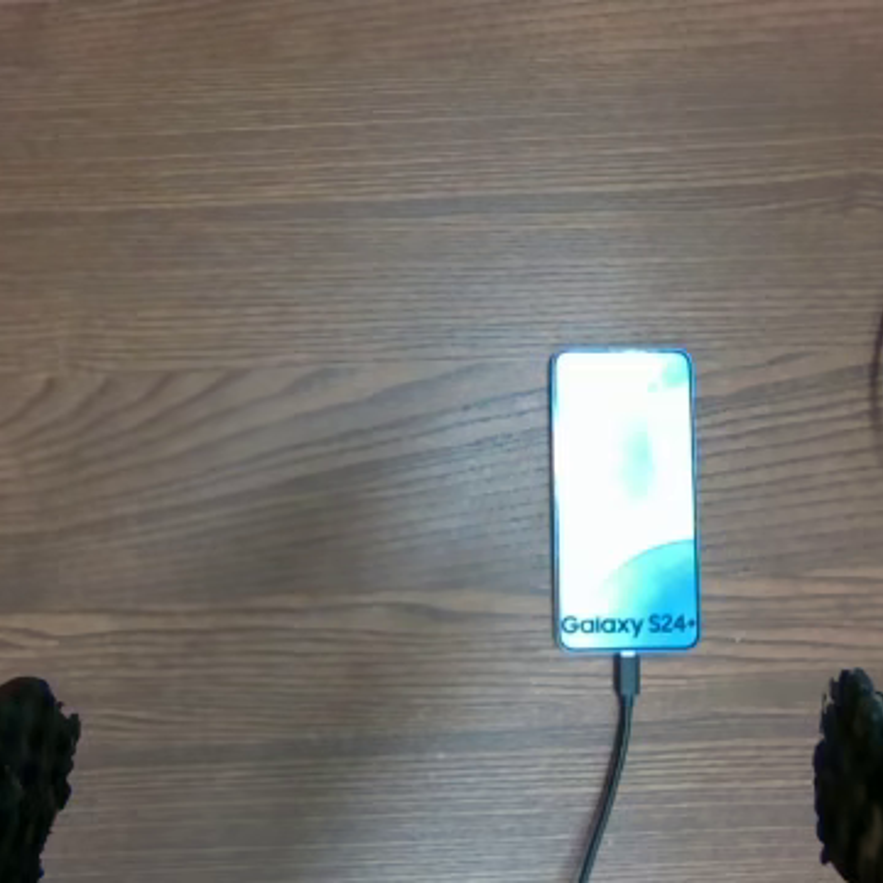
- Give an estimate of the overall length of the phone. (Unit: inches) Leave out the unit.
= 6.1
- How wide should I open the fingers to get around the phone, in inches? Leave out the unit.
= 2.9
